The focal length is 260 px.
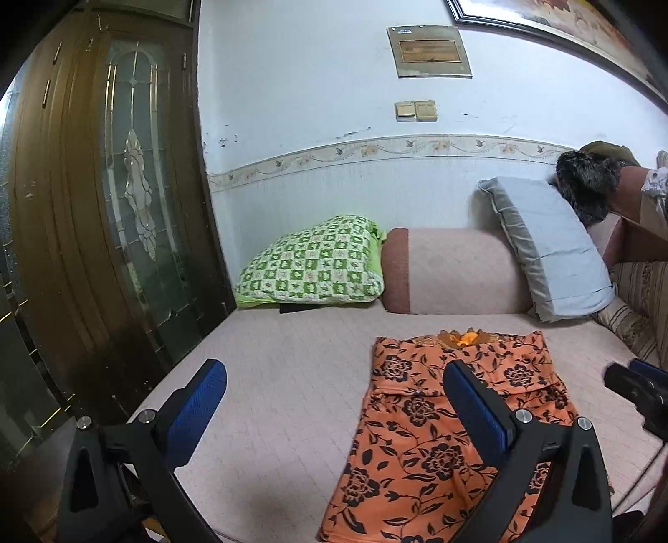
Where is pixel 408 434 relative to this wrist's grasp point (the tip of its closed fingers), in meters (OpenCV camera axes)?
(0.131, 0.220, 0.247)

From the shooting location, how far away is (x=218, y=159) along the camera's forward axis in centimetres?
114.2

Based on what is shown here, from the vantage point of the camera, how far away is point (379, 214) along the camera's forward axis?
3.411 feet

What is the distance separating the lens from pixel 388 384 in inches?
18.90

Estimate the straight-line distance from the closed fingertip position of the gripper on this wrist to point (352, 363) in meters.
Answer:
0.487

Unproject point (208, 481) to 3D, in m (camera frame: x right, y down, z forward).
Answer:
(-0.213, 0.335, 0.308)

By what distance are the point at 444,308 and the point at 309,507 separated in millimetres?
677

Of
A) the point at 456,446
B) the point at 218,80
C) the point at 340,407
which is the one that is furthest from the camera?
the point at 218,80

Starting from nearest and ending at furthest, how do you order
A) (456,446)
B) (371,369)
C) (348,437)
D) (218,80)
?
1. (456,446)
2. (348,437)
3. (371,369)
4. (218,80)

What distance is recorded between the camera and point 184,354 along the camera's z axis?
102.3cm

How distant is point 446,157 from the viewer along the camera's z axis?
33.88 inches

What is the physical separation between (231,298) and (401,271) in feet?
3.098

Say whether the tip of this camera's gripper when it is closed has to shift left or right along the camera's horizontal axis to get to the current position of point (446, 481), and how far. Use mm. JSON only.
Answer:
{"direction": "right", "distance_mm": 169}

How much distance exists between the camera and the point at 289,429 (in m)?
0.424

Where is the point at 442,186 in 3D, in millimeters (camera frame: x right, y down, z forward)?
(442, -405, 913)

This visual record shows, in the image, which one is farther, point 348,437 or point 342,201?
point 342,201

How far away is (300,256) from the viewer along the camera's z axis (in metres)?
0.857

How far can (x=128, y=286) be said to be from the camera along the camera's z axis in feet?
2.491

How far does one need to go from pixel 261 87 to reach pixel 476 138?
100.7cm

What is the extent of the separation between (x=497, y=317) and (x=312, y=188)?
0.896m

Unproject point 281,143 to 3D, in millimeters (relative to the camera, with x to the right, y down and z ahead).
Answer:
(-234, -658, 1037)

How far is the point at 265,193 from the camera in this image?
3.786 ft

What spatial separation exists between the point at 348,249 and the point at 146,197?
33.72 inches

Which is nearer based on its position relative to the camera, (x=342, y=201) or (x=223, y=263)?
(x=342, y=201)

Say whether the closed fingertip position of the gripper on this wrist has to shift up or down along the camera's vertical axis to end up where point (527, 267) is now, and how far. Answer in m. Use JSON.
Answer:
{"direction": "up", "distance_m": 0.092}

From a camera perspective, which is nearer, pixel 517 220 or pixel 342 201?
pixel 517 220

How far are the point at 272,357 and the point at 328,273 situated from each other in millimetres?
311
